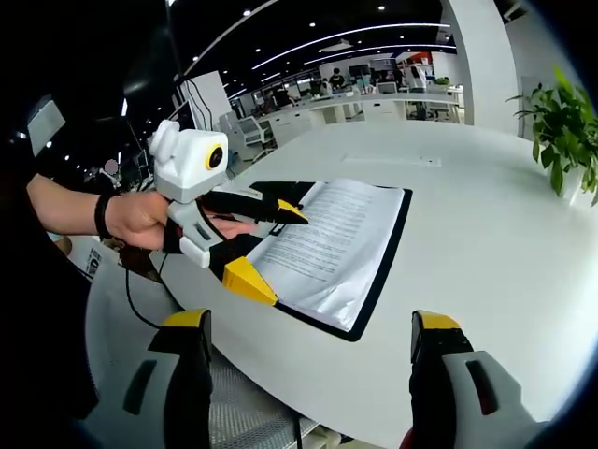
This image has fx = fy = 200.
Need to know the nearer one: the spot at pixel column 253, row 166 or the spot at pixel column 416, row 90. spot at pixel column 253, row 166
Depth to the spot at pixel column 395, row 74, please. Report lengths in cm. 321.7
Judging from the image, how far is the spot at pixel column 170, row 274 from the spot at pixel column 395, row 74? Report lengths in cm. 527.2
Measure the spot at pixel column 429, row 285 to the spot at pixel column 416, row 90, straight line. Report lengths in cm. 462.5
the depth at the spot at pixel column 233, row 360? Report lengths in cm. 20.0
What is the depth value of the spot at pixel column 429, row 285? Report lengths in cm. 20.8
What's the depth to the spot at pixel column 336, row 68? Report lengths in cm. 436.7
